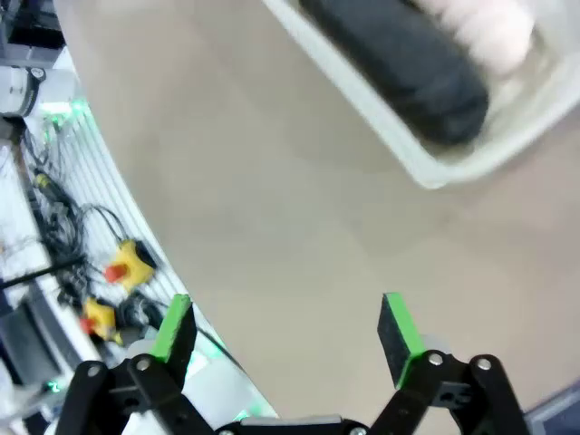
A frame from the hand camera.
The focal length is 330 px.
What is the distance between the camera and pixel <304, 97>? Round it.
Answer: 33 centimetres
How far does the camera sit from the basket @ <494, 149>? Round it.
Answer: 26 centimetres
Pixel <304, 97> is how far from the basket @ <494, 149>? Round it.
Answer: 20 centimetres
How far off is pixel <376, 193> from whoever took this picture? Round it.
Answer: 32 centimetres
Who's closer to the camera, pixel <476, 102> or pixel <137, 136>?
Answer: pixel <476, 102>
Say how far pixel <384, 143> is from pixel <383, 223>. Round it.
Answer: 8 centimetres
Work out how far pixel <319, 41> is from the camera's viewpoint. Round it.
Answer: 29 centimetres
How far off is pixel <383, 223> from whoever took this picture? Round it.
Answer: 32 centimetres
